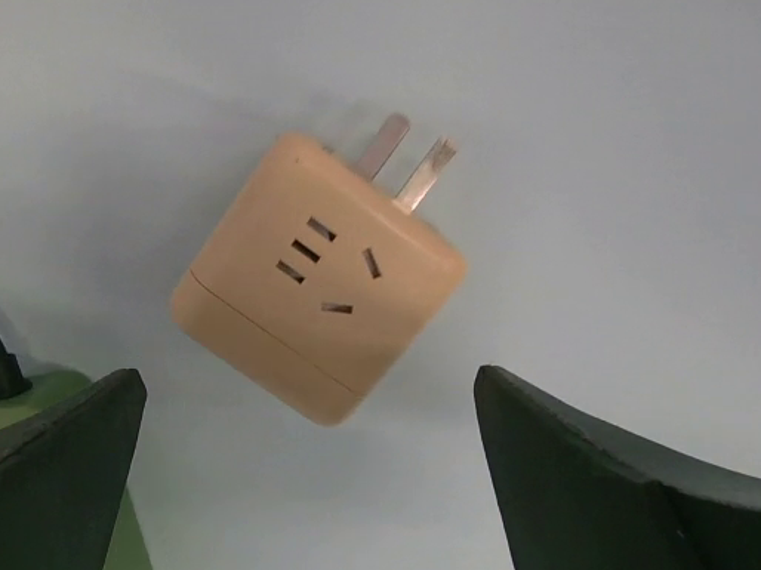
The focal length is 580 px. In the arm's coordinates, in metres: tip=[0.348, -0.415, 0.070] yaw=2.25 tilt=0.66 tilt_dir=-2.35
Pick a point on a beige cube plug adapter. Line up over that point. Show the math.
Beige cube plug adapter: pixel (319, 277)
Spot straight below the gripper: (300, 374)
Gap right in the picture ≈ 0.004 m
Gap up in the picture ≈ 0.026 m
Picture right, in the arm's axes = (cos(yaw), sin(yaw)) = (cos(2.25), sin(2.25)) = (-0.628, 0.778)
Picture up, in the arm's axes = (-sin(yaw), cos(yaw)) = (-0.778, -0.628)
Move = gap right × picture right + gap up × picture up = 0.004 × (-0.628, 0.778) + 0.026 × (-0.778, -0.628) = (-0.023, -0.013) m
New position = tip + move = (0.348, -0.415) + (-0.023, -0.013) = (0.325, -0.428) m
Length of the move = √((-0.023)² + (-0.013)²) = 0.026 m
Already lined up (within 0.02 m)? 0.026 ≥ 0.02, so no
